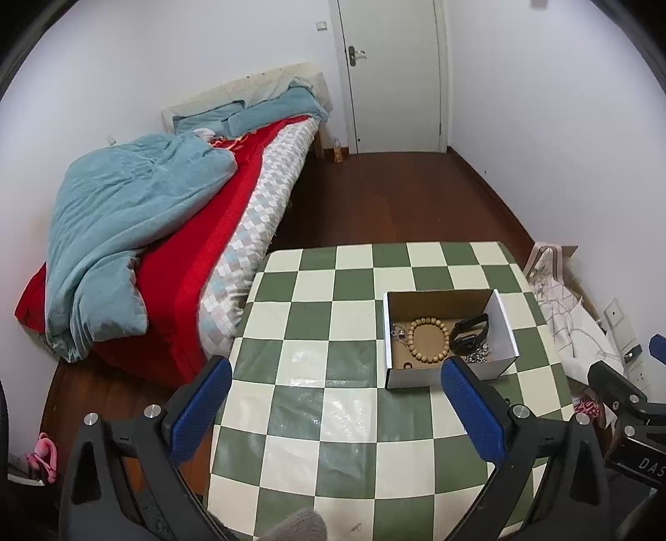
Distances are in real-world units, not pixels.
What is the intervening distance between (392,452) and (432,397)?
0.313ft

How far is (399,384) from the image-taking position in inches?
12.72

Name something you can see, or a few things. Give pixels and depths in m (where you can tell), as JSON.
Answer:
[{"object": "open cardboard box", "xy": [416, 379], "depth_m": 0.308}, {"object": "black watch band", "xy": [468, 333]}, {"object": "wooden bead bracelet", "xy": [428, 341]}, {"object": "bed", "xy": [175, 232], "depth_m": 0.602}]

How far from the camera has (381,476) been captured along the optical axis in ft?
0.83

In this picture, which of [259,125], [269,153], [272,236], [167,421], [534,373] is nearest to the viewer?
[167,421]

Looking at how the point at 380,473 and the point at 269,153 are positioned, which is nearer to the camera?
the point at 380,473

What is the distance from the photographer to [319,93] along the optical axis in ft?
5.51

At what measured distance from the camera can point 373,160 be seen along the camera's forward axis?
2.03 m

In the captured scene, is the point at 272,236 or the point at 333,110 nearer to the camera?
the point at 272,236

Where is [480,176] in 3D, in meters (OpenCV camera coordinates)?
(1.068, -0.777, 1.545)

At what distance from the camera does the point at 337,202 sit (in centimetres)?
156.9

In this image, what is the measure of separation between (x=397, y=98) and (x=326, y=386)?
7.484 feet

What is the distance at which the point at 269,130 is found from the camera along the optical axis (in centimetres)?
135.0

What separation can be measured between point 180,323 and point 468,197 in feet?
5.64

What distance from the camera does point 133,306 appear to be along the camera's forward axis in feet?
1.31

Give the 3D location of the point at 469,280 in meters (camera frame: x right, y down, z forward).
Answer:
(0.263, -0.004, 0.452)

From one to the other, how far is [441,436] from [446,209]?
141.5 centimetres

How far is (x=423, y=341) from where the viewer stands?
37.9cm
